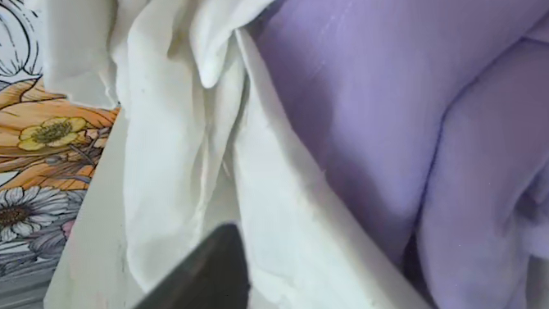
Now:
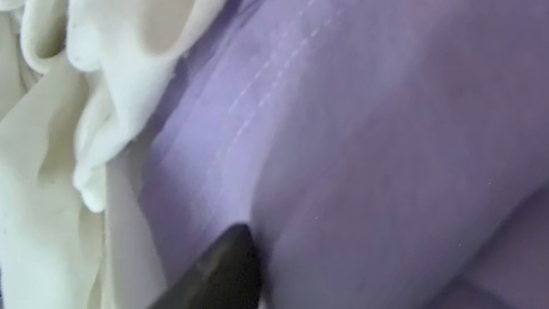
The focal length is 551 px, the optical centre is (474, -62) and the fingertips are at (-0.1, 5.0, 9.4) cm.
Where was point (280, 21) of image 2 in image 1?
out of view
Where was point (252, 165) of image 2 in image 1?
[374, 4]
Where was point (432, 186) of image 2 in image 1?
out of view
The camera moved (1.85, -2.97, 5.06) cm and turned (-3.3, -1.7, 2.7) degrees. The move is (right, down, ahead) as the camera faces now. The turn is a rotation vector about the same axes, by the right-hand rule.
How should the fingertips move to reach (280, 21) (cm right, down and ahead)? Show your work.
In image 1: out of view, so can't triangulate
Depth by eye ≈ 10.1 cm
Right of the camera = (x - centre x) × depth / focal length = (280 - 474) × 10.1 / 551 = -3.6 cm
Down from the camera = (y - centre y) × depth / focal length = (21 - (-62)) × 10.1 / 551 = 1.5 cm
Offset = (right, down, depth) - fingertips = (-3.6, 1.5, 10.1) - (-0.1, 5.0, 9.4) = (-3.5, -3.5, 0.7) cm
Between the fingers? no
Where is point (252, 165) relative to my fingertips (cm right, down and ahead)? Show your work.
In image 1: (374, 4)
Lens distortion: small
Corrected for the turn = (374, 4) rotated by (3.3, 1.7, -2.7) degrees = (394, -24)
Parallax in y = -24 - 165 = -189 px
Pixels from centre = -24 - (-62) = 38 px
Depth = (focal length × move down - pixels from centre × move ahead) / parallax = (551 × (-2.97) - 38 × 5.06) / (-189) = (-1636.47 - 192.28) / (-189) = -1828.75 / (-189) = 9.7 cm
Right of the camera ≈ -3.9 cm
Down from the camera ≈ 3.7 cm
Offset = (right, down, depth) - fingertips = (-3.9, 3.7, 9.7) - (-0.1, 5.0, 9.4) = (-3.8, -1.3, 0.3) cm
Between the fingers? maybe
